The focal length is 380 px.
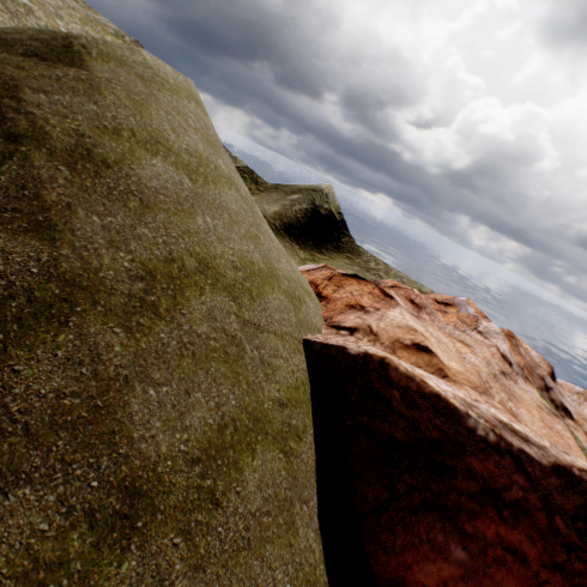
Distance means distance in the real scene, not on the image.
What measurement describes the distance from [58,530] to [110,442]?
49.2 inches

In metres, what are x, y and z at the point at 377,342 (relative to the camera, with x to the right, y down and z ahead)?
(2.83, 1.60, 12.87)

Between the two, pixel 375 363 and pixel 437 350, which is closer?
pixel 375 363

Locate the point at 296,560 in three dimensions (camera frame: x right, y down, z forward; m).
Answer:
(0.07, 5.69, 8.46)

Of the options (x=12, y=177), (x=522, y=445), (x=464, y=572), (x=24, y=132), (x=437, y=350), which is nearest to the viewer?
(x=12, y=177)

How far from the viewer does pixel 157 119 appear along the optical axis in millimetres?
10251

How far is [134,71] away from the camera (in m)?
10.9

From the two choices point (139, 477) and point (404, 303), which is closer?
point (139, 477)

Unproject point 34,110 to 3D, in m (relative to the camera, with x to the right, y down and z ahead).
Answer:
(-5.43, -3.84, 7.90)

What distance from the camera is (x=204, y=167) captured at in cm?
1097

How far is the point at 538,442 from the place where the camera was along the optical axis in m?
11.1

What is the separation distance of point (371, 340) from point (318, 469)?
4.51 m

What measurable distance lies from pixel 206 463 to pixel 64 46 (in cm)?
1081

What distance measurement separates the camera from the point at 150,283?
787 centimetres

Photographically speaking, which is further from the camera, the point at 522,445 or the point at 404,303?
the point at 404,303

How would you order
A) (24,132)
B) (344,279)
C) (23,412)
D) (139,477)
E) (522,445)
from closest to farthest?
(23,412) < (139,477) < (24,132) < (522,445) < (344,279)

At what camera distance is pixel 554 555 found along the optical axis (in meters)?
10.4

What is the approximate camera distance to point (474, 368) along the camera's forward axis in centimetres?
1687

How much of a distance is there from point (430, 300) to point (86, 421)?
22.1 metres

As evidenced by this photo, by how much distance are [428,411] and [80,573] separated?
338 inches

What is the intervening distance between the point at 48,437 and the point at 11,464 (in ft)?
1.67

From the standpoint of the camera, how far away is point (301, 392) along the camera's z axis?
1061cm

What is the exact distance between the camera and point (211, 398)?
26.3ft
